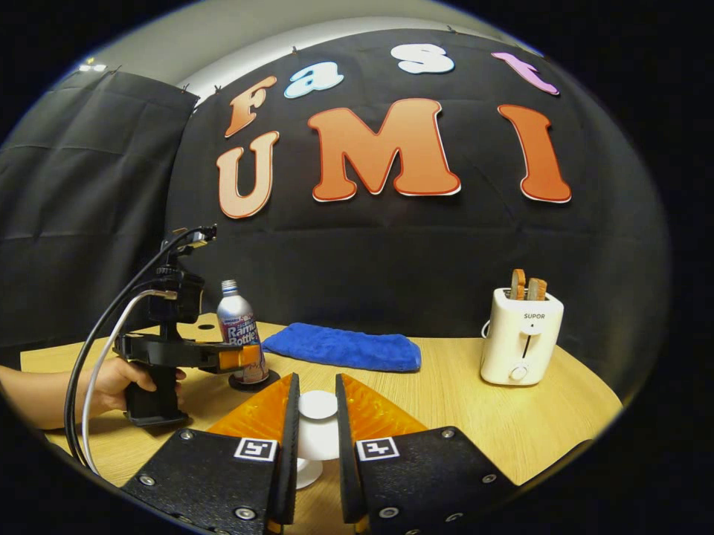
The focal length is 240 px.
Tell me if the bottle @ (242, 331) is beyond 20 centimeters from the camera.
yes

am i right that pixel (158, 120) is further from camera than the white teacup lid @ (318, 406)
yes

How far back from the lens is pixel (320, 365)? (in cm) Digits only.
45.1

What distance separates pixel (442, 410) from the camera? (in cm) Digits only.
28.3

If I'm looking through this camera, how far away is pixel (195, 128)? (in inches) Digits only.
27.9

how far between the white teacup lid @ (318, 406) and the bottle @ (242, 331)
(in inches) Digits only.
9.8

